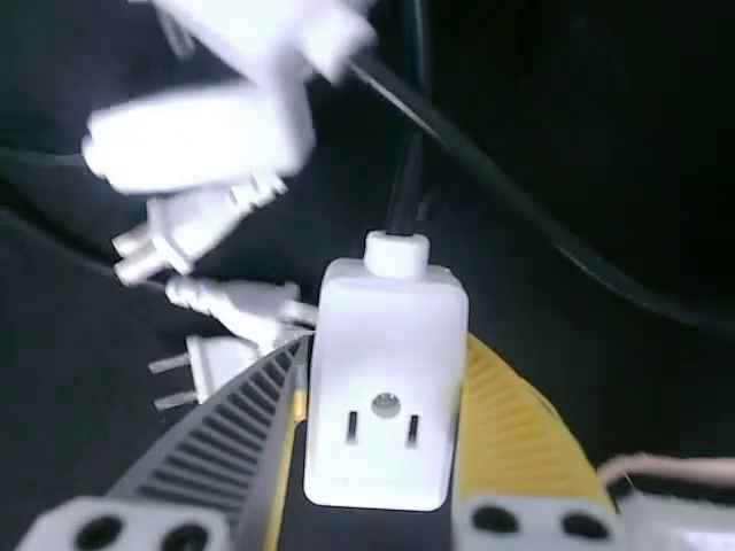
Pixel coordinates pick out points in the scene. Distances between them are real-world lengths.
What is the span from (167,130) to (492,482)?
0.104 m

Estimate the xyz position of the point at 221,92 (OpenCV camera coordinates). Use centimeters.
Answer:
(-3.1, -4.1, 12.2)

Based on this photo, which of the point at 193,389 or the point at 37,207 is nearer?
the point at 37,207

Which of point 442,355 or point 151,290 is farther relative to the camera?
point 151,290

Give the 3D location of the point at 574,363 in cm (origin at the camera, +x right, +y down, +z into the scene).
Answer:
(7.8, 3.4, 18.7)

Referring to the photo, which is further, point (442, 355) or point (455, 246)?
point (455, 246)

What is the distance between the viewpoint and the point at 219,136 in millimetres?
126

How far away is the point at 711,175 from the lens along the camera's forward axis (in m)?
0.156

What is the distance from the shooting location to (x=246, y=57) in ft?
0.375

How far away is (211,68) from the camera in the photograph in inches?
5.63

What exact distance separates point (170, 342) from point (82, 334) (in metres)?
0.030

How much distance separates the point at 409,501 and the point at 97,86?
136 mm

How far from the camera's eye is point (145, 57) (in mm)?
142

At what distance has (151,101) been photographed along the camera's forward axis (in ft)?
0.408

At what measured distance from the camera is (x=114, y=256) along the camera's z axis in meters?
0.168

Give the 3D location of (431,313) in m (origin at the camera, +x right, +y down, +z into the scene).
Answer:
(0.016, 0.010, 0.112)

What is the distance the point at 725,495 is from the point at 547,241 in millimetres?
147

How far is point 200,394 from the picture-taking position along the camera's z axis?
176mm

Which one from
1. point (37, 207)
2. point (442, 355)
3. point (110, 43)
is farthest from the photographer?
point (37, 207)

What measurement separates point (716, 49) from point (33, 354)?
9.19 inches

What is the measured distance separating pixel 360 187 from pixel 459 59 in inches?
1.77

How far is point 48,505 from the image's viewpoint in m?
0.220

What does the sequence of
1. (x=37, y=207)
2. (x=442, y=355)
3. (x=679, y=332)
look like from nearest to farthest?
(x=442, y=355), (x=37, y=207), (x=679, y=332)
